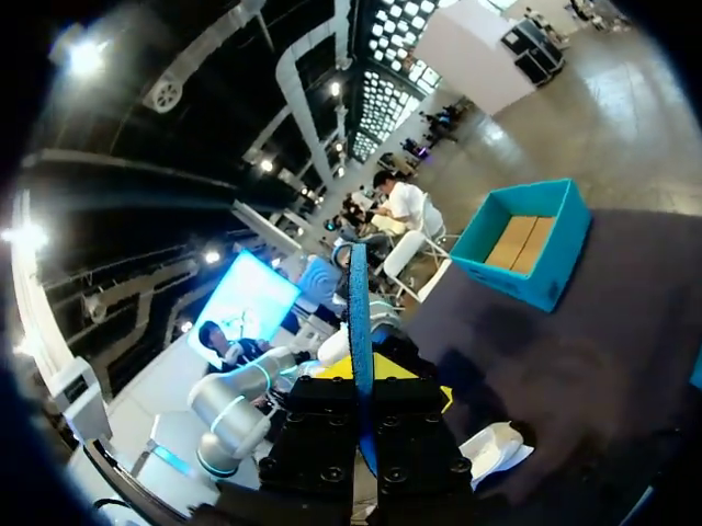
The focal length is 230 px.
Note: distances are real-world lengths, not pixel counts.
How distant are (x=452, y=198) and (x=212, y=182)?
5556 millimetres

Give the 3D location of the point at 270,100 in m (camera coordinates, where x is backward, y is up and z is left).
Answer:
(-4.083, 4.062, 2.309)

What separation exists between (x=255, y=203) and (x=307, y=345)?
4.743 metres

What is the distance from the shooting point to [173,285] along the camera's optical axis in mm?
4710

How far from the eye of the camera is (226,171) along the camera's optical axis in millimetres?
4780

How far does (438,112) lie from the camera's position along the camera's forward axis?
5.748 meters

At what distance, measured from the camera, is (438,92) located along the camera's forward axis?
17.242ft

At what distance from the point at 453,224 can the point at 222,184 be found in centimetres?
562.9

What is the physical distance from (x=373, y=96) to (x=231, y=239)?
6.289 m

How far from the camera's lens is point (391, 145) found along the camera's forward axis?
6506 mm

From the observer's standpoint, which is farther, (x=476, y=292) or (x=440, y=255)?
(x=440, y=255)

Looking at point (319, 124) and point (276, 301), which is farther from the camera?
point (319, 124)

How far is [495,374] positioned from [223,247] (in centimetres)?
691.5

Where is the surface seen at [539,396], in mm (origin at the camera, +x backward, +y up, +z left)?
(-309, -250, -340)

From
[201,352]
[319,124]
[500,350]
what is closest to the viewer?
[500,350]

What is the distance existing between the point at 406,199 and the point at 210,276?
592.2 cm

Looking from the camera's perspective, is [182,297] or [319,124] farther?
[319,124]

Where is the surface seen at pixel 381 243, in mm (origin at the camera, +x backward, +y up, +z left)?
(-3748, 418, -236)

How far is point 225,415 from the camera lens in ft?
1.089

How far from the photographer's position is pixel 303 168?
6.893 metres

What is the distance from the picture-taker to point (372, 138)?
6777mm

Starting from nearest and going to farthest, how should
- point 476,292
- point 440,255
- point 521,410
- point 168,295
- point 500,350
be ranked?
point 521,410
point 500,350
point 476,292
point 440,255
point 168,295

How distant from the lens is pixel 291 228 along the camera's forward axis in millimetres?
6974
